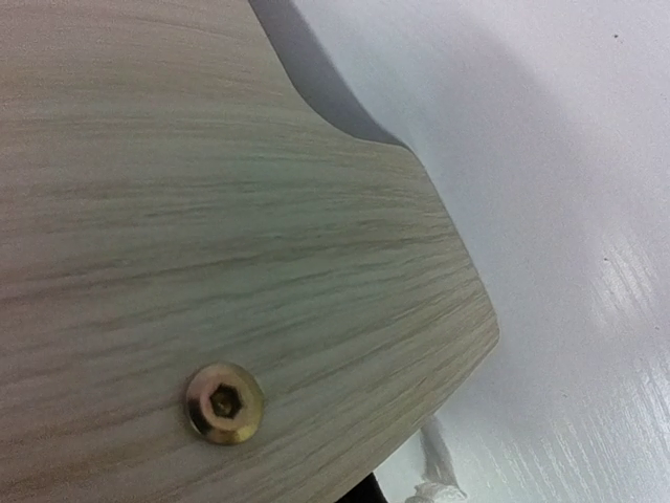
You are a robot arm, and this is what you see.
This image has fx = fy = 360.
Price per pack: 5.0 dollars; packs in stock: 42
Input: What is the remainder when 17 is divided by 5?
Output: 2
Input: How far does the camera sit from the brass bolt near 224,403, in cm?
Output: 5.1 cm
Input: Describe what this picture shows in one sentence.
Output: A pale wood-grain board with a curved edge and a brass-coloured hex socket bolt is seen up close against a shiny white surface.
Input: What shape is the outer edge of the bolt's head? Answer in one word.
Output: round
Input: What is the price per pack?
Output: 5.0 dollars
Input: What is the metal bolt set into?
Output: a wood-grain board
